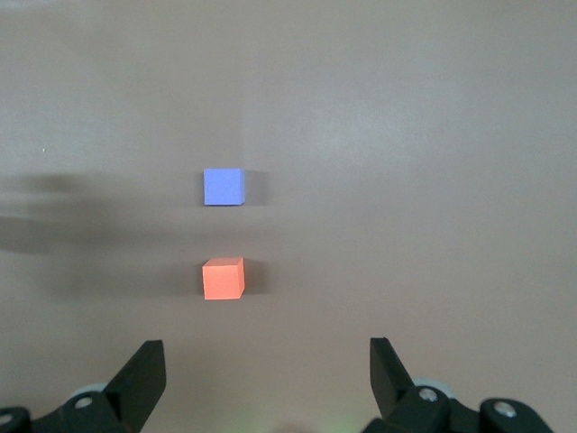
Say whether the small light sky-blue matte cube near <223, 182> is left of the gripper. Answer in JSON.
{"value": true}

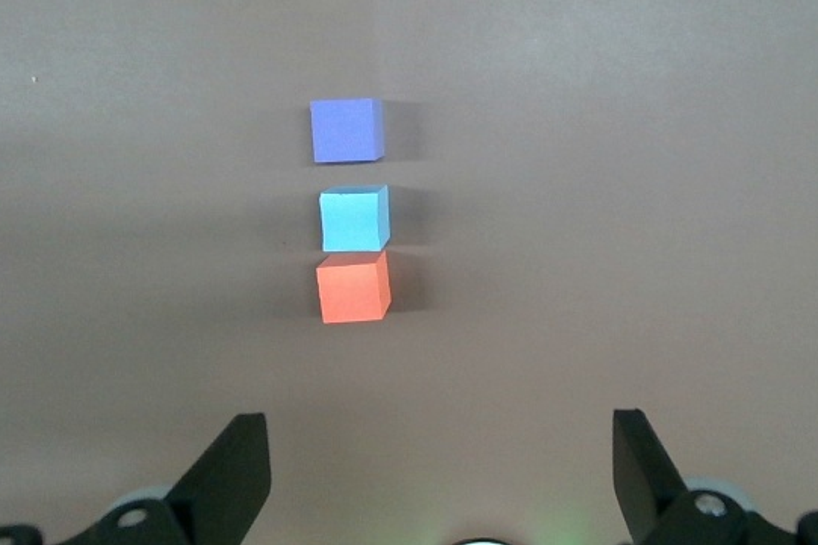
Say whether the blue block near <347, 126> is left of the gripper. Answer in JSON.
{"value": true}

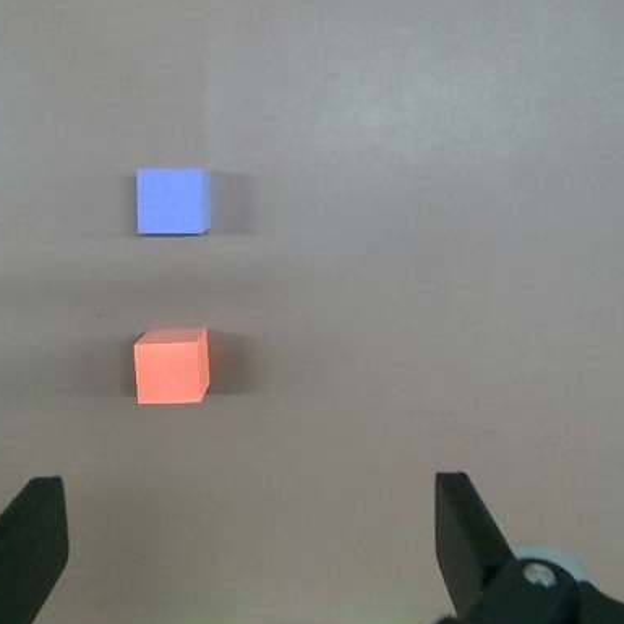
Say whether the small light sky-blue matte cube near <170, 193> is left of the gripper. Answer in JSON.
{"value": true}

